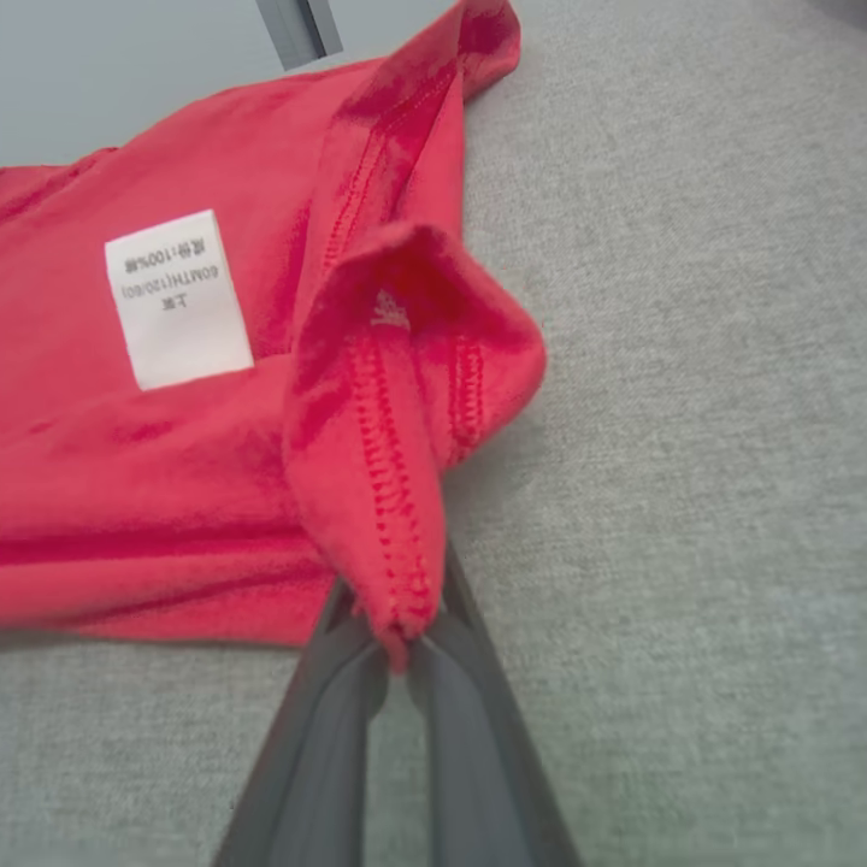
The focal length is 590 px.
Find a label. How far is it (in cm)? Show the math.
Location: (171, 278)
Opposite edges: (156, 226), (197, 378)
Size in pixels = √((197 − 156)² + (378 − 226)²) = 157 px
Physical size ≈ 3.3 cm
Distance from the camera = focal length × physical size ÷ size in pixels = 590 × 3.3 ÷ 157 = 12.4 cm
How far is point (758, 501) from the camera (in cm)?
10.2
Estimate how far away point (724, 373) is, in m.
0.116
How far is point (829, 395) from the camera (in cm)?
10.7
